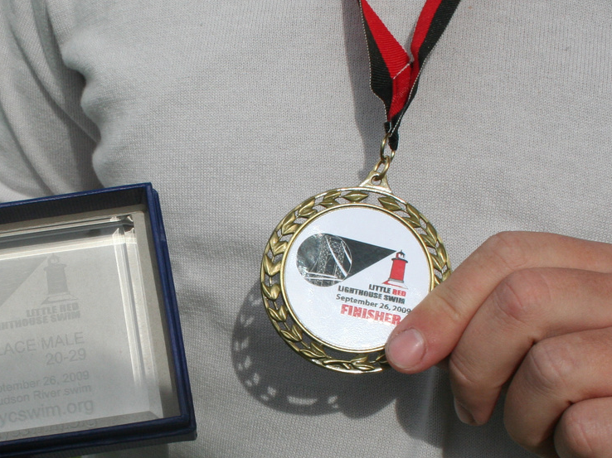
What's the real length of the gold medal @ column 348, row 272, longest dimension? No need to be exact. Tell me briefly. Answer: About 8cm, I think.
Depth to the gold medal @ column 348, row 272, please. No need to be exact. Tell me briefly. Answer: Around 33cm.
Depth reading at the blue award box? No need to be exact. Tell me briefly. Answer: The camera is 36cm from the blue award box.
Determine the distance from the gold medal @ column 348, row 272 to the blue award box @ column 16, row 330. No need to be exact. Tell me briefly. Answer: About 13cm.
